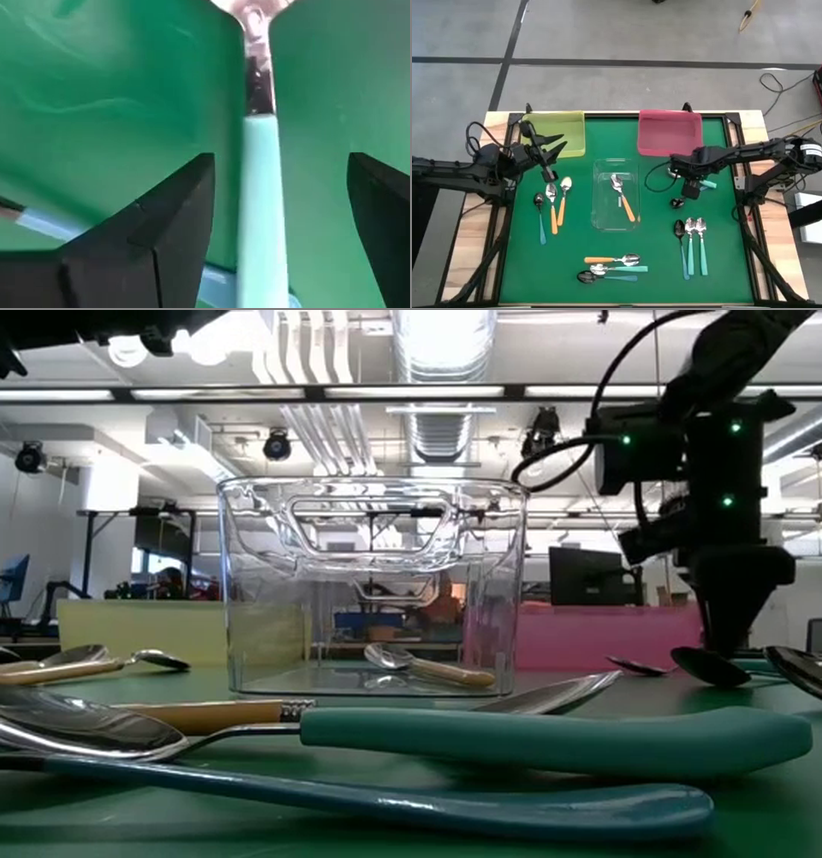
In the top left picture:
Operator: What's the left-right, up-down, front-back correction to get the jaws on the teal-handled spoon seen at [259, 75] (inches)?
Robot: Left 0.4 inches, up 1.0 inches, forward 0.5 inches
